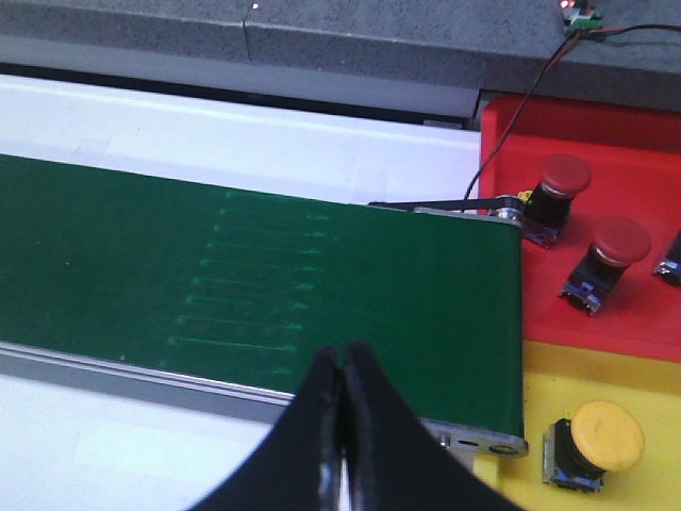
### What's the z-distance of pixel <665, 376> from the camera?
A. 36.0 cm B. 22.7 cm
A. 36.0 cm

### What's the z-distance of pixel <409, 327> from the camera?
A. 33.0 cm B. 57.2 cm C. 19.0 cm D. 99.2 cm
A. 33.0 cm

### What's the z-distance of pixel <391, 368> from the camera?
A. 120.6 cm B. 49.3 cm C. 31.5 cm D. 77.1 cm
C. 31.5 cm

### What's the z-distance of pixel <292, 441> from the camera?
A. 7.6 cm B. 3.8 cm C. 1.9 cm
A. 7.6 cm

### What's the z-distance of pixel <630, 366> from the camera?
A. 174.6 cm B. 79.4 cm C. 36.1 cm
C. 36.1 cm

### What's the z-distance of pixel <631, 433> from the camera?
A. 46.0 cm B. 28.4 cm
B. 28.4 cm

